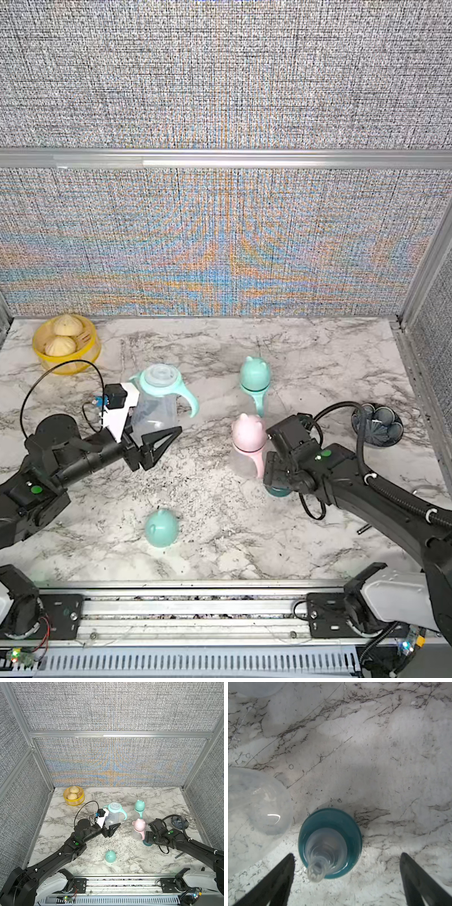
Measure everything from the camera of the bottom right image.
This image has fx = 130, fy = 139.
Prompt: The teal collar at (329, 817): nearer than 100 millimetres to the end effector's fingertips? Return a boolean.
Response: True

